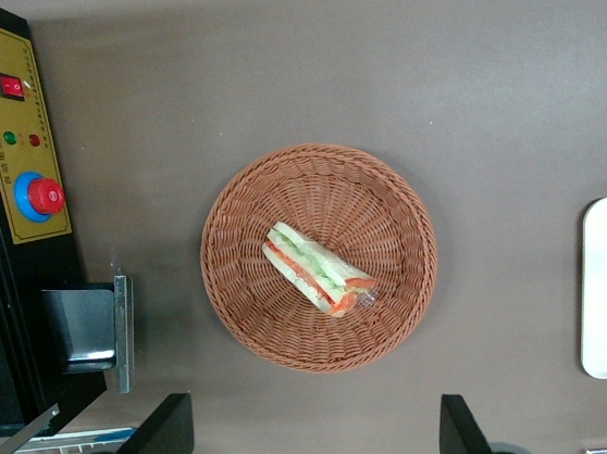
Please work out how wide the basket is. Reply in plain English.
The basket: about 29.1 centimetres.
